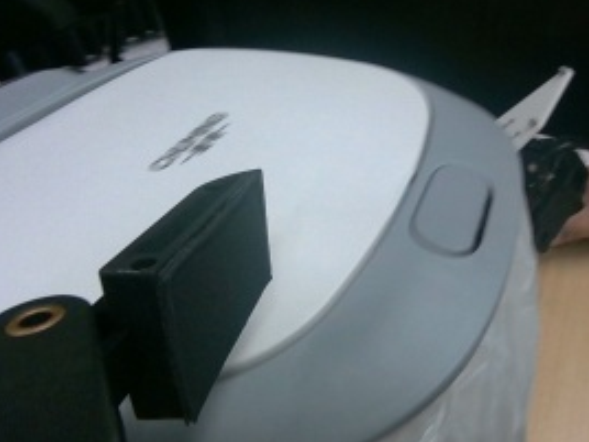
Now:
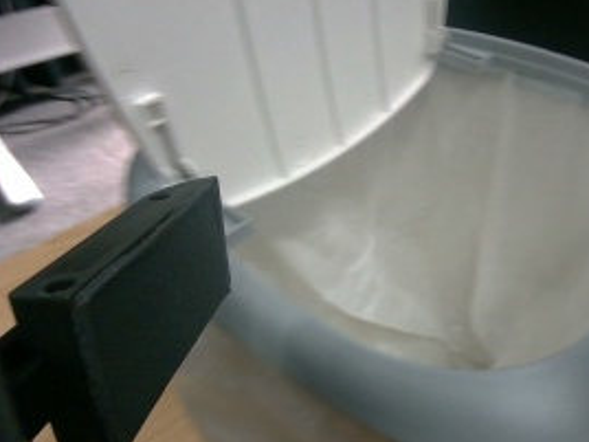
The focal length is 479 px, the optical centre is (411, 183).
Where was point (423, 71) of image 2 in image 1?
hidden
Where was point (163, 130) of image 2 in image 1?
out of view
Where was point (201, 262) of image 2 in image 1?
on the gripper
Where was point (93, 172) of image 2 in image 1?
out of view
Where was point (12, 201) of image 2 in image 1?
out of view
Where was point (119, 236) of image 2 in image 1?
on the gripper
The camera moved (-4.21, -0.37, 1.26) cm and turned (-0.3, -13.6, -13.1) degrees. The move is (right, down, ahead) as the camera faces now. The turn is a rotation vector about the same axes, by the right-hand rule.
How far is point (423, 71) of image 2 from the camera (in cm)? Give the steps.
In image 1: hidden, so can't triangulate
Estimated depth: about 24.6 cm
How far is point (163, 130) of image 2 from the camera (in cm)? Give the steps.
In image 1: out of view, so can't triangulate
Estimated depth: about 14.6 cm
